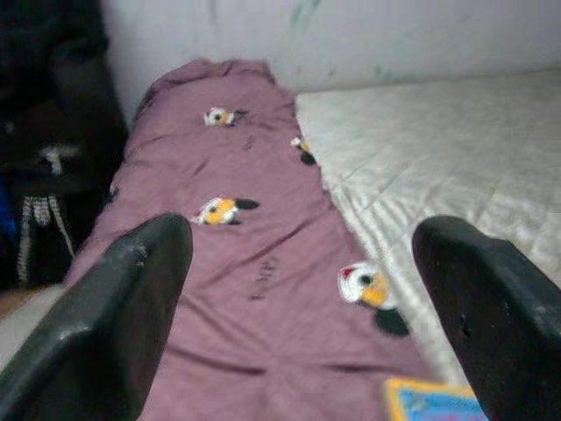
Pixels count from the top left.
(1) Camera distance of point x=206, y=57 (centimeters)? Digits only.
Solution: 124.3
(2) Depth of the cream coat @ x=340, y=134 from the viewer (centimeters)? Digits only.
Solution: Not in the image
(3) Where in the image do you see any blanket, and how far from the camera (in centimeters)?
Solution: x=237, y=218, 66.8 cm
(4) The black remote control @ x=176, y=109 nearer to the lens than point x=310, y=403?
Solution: Black remote control not visible
